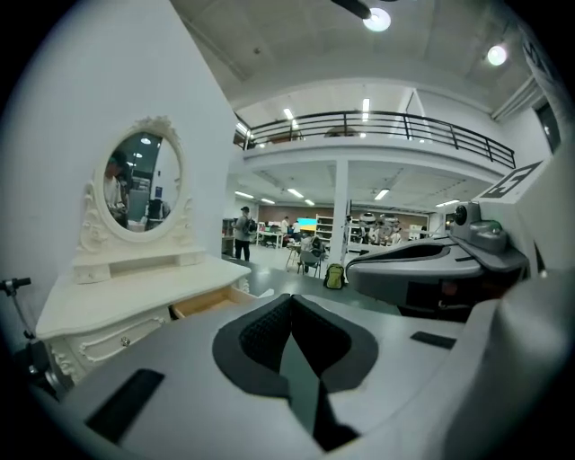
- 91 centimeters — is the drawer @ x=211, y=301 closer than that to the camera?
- yes
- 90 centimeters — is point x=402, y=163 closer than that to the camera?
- no
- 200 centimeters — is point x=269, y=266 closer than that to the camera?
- no
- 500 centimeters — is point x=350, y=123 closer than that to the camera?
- yes
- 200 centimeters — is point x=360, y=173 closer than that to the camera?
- no
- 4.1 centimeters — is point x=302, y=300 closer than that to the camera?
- no
